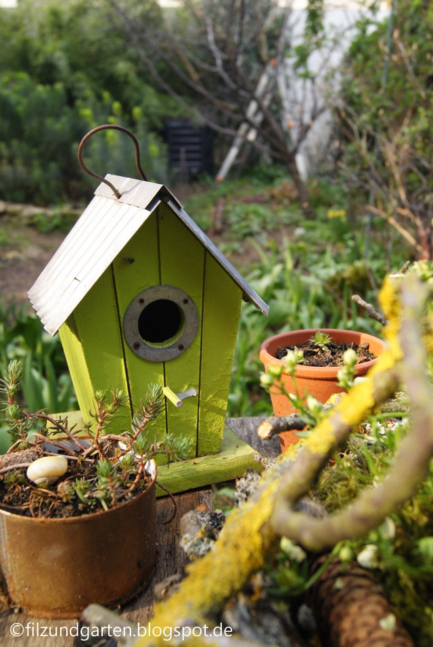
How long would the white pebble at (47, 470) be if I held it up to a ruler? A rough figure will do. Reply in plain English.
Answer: Based on the photo, the length of the white pebble at (47, 470) is estimated at 3 cm.
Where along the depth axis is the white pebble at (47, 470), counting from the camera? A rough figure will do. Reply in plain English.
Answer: The depth of the white pebble at (47, 470) is 49 cm.
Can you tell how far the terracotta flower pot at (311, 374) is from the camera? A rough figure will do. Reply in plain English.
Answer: The depth of the terracotta flower pot at (311, 374) is 59 cm.
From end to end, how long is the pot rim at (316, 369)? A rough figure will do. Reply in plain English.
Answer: At its longest, the pot rim at (316, 369) measures roughly 9 cm.
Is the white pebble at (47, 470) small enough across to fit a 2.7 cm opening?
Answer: Yes.
